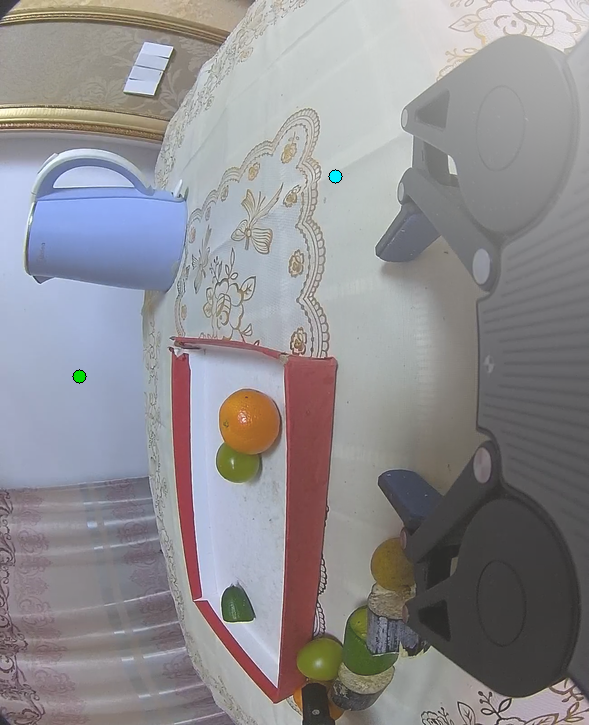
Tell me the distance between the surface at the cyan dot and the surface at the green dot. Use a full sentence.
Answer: The actual distance between the surface at the cyan dot and the surface at the green dot is close to 42.6 inches.
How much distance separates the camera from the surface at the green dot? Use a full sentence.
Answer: The camera sees the surface at the green dot at a depth of 37.3 inches.
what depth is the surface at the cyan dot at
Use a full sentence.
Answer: Judging by eye, the surface at the cyan dot is 7.2 inches from the camera.
